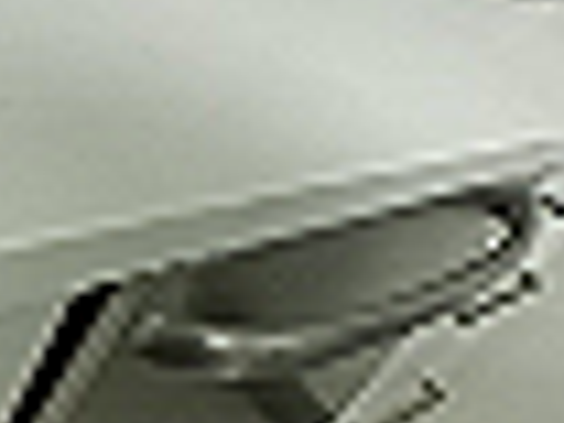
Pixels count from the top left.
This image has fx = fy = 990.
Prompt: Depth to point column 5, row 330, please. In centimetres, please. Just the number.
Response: 47

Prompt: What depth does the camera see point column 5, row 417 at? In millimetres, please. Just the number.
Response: 537

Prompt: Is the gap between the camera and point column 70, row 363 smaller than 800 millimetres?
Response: yep

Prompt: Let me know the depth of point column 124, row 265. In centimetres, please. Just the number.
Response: 45

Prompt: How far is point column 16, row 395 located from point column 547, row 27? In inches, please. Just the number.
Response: 34

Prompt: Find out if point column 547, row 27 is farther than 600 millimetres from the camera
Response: yep

